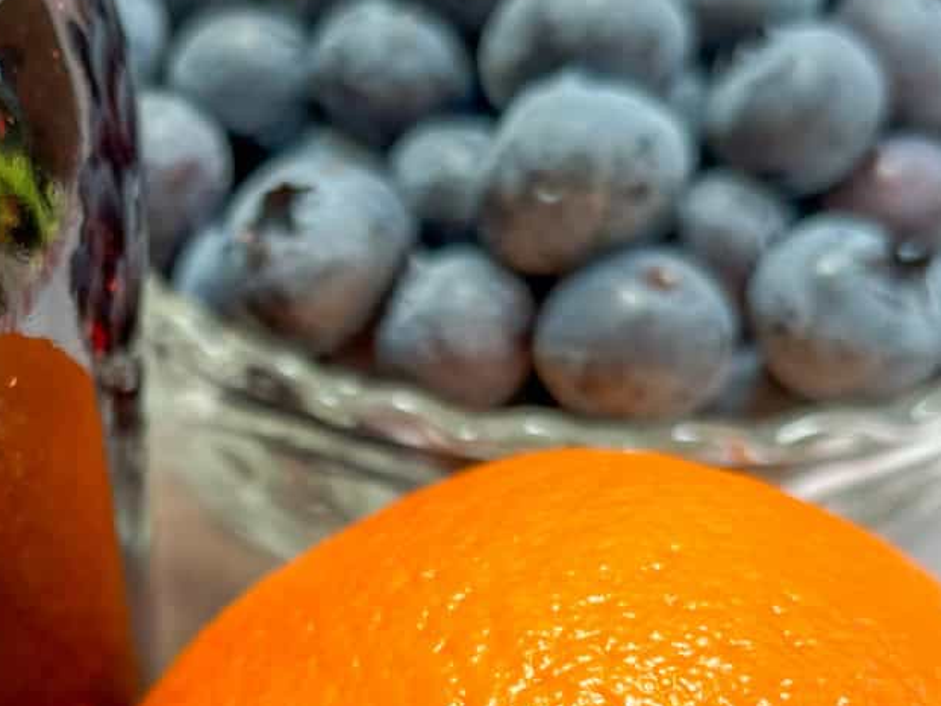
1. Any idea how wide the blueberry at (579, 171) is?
approx. 0.016 metres
